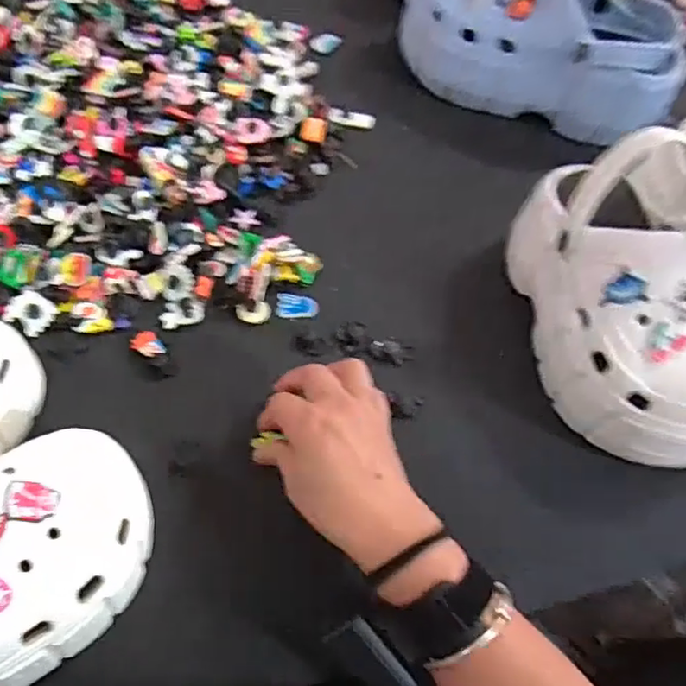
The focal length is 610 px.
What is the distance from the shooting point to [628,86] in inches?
25.98

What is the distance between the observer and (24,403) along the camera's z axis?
0.388 m

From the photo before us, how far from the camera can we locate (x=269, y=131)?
2.041 feet

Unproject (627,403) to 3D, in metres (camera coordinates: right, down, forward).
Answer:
(0.186, 0.048, 0.453)

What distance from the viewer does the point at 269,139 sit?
62.1 centimetres

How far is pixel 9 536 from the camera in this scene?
280 mm

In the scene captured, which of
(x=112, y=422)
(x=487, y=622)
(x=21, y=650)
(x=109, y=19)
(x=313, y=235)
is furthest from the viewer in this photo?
(x=313, y=235)

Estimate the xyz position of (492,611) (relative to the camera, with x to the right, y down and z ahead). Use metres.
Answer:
(0.080, 0.148, 0.328)

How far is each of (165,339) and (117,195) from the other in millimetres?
137

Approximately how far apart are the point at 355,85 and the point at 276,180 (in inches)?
8.62

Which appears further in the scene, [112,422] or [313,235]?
[313,235]

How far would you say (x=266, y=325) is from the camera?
50.4 centimetres

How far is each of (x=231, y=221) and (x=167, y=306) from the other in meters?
0.111

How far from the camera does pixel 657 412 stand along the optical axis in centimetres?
44.5

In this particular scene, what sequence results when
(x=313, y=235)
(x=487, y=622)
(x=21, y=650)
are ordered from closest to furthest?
1. (x=21, y=650)
2. (x=487, y=622)
3. (x=313, y=235)

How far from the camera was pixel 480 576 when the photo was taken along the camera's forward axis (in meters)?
0.340

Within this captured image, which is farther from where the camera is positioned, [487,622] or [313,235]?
[313,235]

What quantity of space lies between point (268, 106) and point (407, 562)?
0.486 m

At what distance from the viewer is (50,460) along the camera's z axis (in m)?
0.321

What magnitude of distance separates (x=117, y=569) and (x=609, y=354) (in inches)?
14.10

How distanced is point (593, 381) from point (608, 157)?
14.8 centimetres

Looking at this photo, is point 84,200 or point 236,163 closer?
point 84,200

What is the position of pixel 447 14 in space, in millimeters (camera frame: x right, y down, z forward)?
(84, -294, 677)
